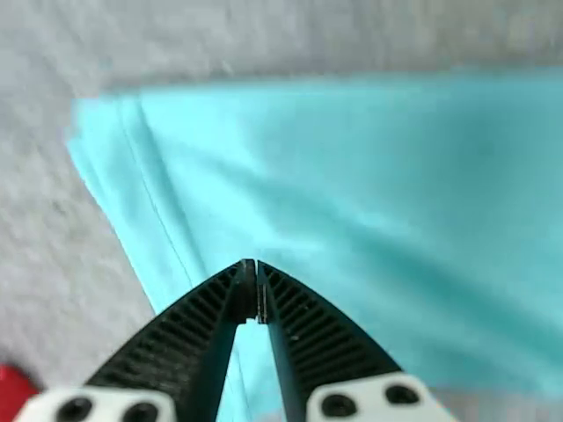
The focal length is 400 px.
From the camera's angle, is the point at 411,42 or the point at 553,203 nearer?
the point at 411,42

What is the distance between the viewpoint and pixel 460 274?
159 millimetres

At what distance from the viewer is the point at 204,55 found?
0.380 feet

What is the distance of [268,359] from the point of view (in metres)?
0.186

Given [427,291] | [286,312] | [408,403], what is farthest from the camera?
[427,291]

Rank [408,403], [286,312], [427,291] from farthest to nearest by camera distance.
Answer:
1. [427,291]
2. [286,312]
3. [408,403]

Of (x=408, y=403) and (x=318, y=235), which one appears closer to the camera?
(x=408, y=403)

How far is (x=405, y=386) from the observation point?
0.076 m

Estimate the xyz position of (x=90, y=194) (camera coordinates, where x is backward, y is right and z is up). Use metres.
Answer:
(-0.138, -0.062, 0.004)

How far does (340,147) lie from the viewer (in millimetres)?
131

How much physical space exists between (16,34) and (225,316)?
0.319ft

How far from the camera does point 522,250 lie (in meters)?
0.153

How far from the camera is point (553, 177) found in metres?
0.136

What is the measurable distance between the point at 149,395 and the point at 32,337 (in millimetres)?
135

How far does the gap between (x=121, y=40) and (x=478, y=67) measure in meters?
0.102

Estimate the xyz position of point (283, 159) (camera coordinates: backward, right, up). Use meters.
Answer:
(-0.134, 0.004, 0.016)

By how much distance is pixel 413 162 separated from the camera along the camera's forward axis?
13.3 cm

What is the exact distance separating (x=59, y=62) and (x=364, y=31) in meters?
0.088

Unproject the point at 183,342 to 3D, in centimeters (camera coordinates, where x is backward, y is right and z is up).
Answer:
(-9.1, -2.0, -3.1)

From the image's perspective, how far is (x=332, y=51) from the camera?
0.115 m
